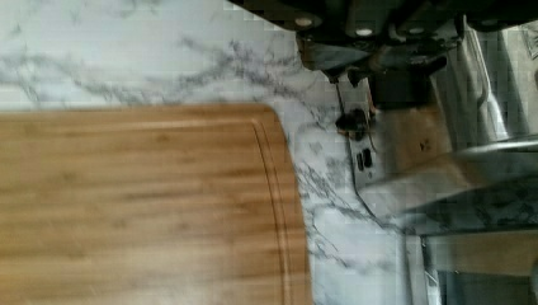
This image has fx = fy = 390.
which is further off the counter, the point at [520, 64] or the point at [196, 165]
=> The point at [520, 64].
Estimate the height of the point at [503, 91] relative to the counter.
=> 18.3 cm.
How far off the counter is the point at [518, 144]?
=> 17.8 cm.
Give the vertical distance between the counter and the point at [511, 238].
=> 13.9 cm.
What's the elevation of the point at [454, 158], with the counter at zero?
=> 15.8 cm.
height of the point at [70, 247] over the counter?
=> 1.9 cm.
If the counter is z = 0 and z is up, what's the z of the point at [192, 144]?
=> 1.9 cm.
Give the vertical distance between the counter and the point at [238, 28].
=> 0.0 cm.
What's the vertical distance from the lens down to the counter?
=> 36.5 cm.
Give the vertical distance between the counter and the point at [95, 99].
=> 0.0 cm.
